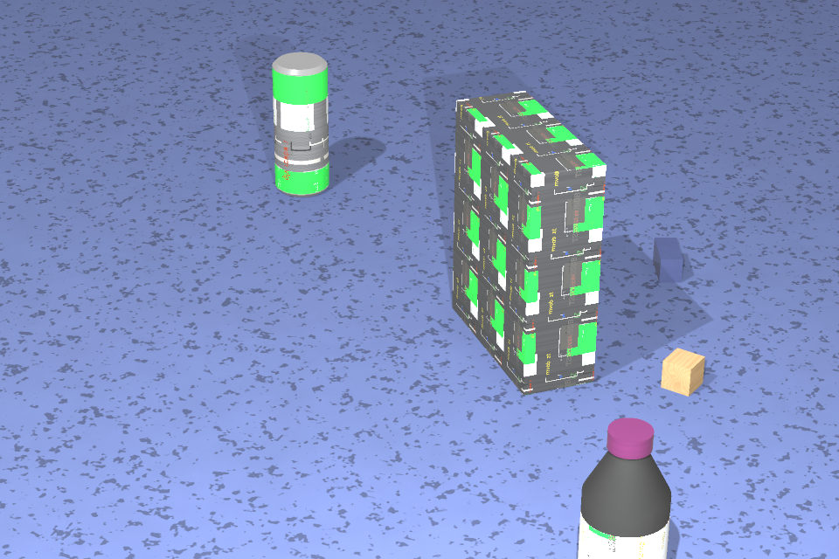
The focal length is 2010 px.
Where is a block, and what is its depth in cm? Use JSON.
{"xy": [668, 259], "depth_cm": 181.1}
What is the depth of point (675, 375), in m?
1.65
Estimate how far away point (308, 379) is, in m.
1.67
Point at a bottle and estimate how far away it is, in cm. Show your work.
Position in the image: (626, 499)
Edges: (582, 486), (670, 492)
Apparent size = sqrt((670 - 582)**2 + (492 - 486)**2) = 88 px
Actual size ~ 5.8 cm
Distance = focal length * actual size / apparent size = 2010 * 5.8 / 88 = 132.5 cm
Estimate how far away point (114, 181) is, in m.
2.00
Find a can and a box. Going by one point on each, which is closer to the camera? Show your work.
Can: at (301, 124), depth ~ 193.1 cm
Box: at (527, 240), depth ~ 158.3 cm
Comparison: 158.3 < 193.1
Closer to the camera: box
